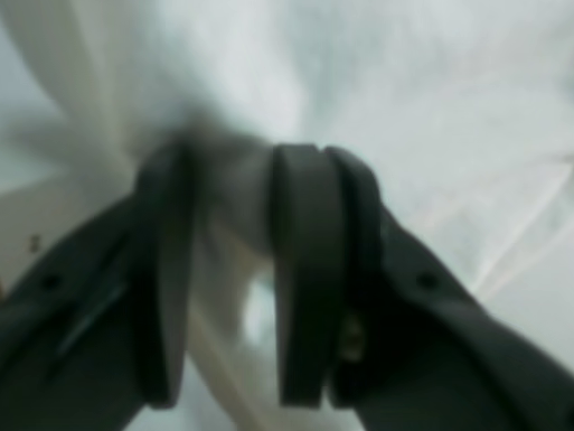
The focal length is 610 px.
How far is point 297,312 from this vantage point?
85mm

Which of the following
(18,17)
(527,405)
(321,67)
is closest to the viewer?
(527,405)

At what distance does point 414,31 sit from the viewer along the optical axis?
14.4 cm

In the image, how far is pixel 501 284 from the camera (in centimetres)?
17.2

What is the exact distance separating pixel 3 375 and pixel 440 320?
50 millimetres

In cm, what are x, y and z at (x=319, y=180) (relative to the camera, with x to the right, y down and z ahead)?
(0.5, -0.5, 9.5)

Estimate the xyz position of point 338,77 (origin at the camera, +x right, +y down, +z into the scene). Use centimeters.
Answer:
(1.1, -3.0, 13.5)

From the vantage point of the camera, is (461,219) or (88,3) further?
(461,219)

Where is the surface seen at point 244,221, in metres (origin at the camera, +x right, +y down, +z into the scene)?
(-0.008, 0.001, 0.115)

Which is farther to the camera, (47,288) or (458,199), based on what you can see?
(458,199)

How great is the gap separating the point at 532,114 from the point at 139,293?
0.126 meters

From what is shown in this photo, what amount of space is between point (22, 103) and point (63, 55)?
0.011 metres

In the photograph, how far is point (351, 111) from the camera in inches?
5.42

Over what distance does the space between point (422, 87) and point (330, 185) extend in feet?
0.212

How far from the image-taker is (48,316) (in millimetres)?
71

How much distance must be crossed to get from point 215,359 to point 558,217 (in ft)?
0.363

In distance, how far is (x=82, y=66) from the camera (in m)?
0.107

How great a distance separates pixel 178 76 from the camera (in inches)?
4.39

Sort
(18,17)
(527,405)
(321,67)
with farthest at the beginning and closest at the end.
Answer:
1. (321,67)
2. (18,17)
3. (527,405)

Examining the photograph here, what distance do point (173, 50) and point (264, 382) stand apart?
0.067 meters

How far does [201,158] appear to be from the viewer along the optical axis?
0.115 metres

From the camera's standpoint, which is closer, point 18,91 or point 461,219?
point 18,91

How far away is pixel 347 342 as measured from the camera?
0.090 metres
